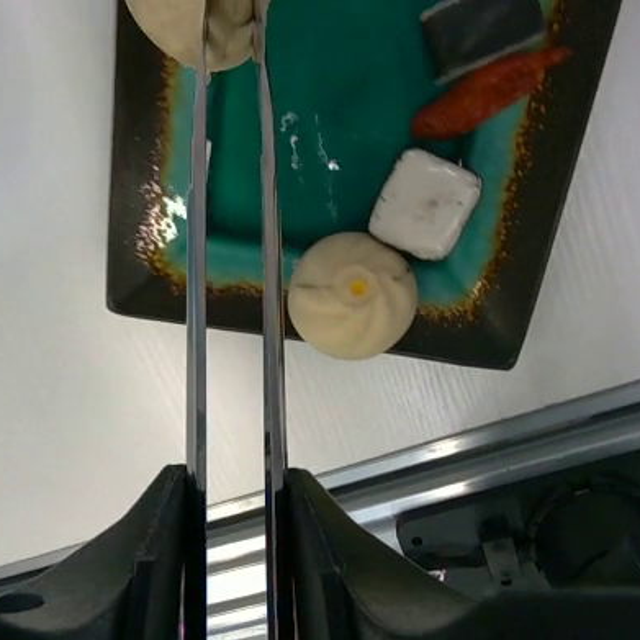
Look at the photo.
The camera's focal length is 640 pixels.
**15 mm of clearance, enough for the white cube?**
No

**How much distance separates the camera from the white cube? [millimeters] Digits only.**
279

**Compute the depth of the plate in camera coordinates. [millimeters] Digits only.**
286

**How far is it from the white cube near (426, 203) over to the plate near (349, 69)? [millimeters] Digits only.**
71

